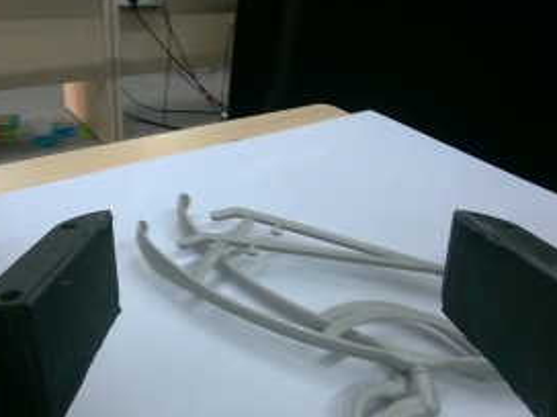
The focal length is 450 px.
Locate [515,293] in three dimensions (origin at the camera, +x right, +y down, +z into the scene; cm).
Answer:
(4.2, 1.5, 8.2)

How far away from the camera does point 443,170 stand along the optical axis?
57.6cm

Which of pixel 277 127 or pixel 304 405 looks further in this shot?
pixel 277 127

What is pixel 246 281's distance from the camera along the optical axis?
345 millimetres

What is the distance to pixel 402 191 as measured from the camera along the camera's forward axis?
1.688 ft

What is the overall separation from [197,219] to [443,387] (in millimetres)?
242

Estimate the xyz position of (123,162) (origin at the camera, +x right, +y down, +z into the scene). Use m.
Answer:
(-0.182, -0.054, 0.509)

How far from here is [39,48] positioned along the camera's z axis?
1.40 m

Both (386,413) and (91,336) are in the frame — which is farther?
(386,413)

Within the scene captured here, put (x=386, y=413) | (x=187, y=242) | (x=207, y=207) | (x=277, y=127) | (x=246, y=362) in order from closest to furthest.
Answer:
1. (x=386, y=413)
2. (x=246, y=362)
3. (x=187, y=242)
4. (x=207, y=207)
5. (x=277, y=127)

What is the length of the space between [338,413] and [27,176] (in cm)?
39.5

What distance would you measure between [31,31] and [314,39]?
0.90 metres

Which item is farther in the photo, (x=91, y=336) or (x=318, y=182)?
(x=318, y=182)

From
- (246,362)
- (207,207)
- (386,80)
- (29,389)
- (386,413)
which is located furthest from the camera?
(386,80)

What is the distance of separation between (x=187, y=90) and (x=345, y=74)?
85.1 cm

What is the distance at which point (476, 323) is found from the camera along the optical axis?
9.3 centimetres

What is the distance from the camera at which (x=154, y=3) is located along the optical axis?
4.892 feet

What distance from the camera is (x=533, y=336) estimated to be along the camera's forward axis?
78 millimetres

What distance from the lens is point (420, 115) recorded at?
1.13 meters

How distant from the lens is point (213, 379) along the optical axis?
10.89 inches

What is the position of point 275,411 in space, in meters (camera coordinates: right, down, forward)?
(-0.002, 0.121, 0.266)

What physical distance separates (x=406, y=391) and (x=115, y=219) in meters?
0.28

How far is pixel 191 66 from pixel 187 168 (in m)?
1.34
